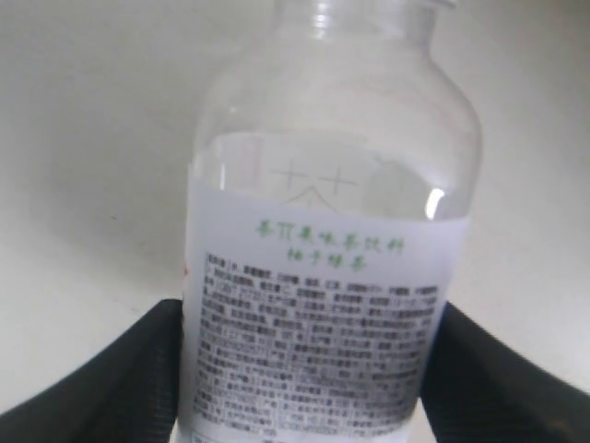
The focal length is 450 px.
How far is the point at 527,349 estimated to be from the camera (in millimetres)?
209

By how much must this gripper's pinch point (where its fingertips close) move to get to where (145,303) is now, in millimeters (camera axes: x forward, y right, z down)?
(100, -73, 14)

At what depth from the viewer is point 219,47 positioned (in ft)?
0.567

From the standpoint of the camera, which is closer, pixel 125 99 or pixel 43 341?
pixel 125 99

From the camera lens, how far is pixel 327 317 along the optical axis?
8.5cm

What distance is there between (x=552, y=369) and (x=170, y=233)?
187 mm

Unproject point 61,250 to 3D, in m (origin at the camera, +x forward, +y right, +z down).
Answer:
(0.214, -0.108, 0.022)

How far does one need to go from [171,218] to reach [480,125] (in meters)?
0.133

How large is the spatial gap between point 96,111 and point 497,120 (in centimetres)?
15.8

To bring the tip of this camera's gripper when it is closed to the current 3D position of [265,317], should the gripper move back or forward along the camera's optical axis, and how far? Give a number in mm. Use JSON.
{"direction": "back", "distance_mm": 33}

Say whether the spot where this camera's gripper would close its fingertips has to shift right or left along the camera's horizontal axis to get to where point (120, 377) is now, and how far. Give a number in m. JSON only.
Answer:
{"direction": "left", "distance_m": 0.032}

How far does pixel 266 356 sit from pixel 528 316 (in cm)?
16.0

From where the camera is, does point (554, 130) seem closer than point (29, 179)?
Yes

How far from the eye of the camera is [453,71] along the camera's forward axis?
169mm

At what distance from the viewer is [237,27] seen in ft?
0.556

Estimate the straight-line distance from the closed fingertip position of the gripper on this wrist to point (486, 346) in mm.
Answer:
47

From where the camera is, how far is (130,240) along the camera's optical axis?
209 mm

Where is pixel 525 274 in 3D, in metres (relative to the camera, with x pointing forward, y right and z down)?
(0.196, 0.099, 0.030)

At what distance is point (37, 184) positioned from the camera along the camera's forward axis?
20.2 centimetres

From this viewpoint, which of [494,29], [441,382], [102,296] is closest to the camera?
[441,382]

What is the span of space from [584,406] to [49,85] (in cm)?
20.0

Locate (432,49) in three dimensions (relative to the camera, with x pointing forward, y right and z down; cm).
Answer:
(16.6, 5.1, -5.6)

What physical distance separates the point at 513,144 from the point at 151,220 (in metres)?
0.154

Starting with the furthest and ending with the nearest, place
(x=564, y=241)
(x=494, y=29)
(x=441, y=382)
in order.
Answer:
1. (x=564, y=241)
2. (x=494, y=29)
3. (x=441, y=382)

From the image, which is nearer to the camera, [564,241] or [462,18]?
[462,18]

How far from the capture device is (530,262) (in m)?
0.194

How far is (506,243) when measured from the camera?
0.628 feet
